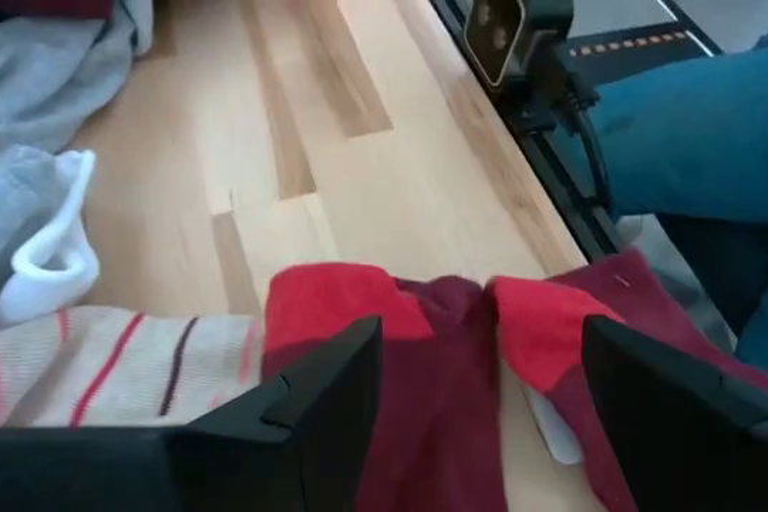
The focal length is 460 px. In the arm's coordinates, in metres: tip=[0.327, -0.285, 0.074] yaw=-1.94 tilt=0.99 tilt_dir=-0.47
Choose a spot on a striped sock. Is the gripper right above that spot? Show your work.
Striped sock: at (108, 361)
Spot straight below the gripper: (454, 395)
Gap right in the image ≈ -0.106 m
Gap up in the image ≈ 0.009 m
Image right, in the arm's axes = (cos(yaw), sin(yaw)) = (cos(-1.94), sin(-1.94)) = (-0.361, -0.933)
Image up, in the arm's axes = (-sin(yaw), cos(yaw)) = (0.933, -0.361)
Move = gap right × image right + gap up × image up = -0.106 × (-0.361, -0.933) + 0.009 × (0.933, -0.361) = (0.047, 0.096) m
New position = tip + move = (0.327, -0.285) + (0.047, 0.096) = (0.374, -0.189) m
Length of the move = √(0.047² + 0.096²) = 0.107 m
Lined up (within 0.02 m)? 0.107 ≥ 0.02, so no
